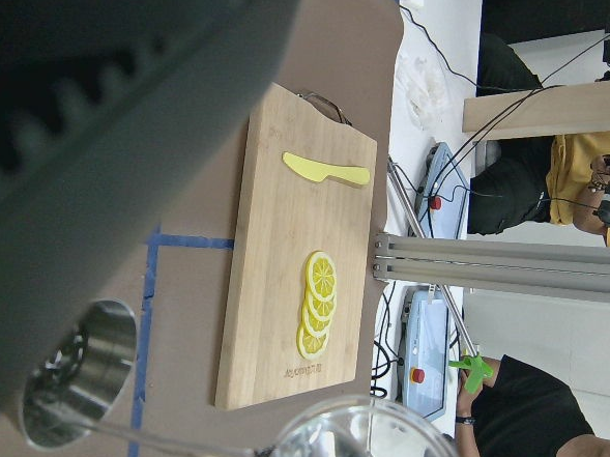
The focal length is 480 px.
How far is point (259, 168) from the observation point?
0.481 metres

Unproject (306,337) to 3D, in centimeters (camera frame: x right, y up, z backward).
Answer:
(0.1, -12.4, -54.6)

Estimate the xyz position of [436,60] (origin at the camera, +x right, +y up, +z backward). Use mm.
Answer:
(309, 395, -1122)

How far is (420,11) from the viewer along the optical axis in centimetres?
104.5

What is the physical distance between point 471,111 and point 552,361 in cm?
154.1

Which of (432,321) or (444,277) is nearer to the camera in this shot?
(444,277)

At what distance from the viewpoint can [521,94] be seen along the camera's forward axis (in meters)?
1.192

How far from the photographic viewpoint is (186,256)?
0.434 m

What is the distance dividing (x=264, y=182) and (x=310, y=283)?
0.129 metres

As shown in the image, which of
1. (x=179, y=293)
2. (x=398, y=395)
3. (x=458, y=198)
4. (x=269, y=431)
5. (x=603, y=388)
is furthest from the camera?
(x=603, y=388)

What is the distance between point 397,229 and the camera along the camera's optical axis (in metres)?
0.986

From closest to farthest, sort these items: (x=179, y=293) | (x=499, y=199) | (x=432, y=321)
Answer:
1. (x=179, y=293)
2. (x=432, y=321)
3. (x=499, y=199)

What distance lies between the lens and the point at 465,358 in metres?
1.178

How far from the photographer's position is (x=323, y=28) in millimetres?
588

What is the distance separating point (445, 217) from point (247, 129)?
0.743 meters

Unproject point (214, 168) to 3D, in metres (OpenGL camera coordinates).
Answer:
(-0.086, 0.057, -0.456)

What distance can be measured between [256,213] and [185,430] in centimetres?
21.2

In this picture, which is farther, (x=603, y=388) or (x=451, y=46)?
(x=603, y=388)

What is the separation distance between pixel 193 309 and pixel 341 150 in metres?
0.273

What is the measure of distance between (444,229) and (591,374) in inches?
61.66

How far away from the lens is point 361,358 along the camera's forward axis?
0.687 meters

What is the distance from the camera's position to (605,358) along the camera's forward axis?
2119mm

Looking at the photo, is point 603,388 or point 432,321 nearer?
point 432,321
